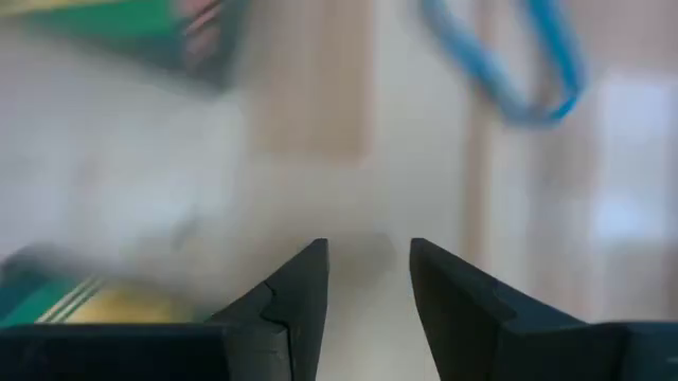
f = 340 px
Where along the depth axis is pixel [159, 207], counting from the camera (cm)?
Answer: It's about 10.8 cm away.
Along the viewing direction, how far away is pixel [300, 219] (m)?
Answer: Looks like 0.114 m.
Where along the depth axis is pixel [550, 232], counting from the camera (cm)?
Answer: Roughly 12.6 cm from the viewpoint.
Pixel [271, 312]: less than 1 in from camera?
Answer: No.
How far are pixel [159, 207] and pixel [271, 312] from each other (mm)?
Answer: About 68 mm.
